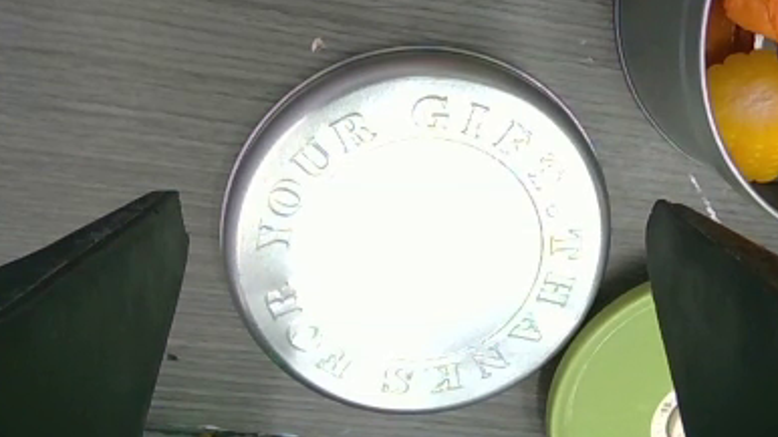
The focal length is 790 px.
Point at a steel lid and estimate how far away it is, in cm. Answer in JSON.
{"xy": [414, 238], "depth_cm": 26.4}
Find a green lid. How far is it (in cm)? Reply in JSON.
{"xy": [615, 431], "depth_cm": 29.8}
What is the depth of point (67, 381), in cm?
9.9
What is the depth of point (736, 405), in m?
0.11
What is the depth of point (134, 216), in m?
0.13
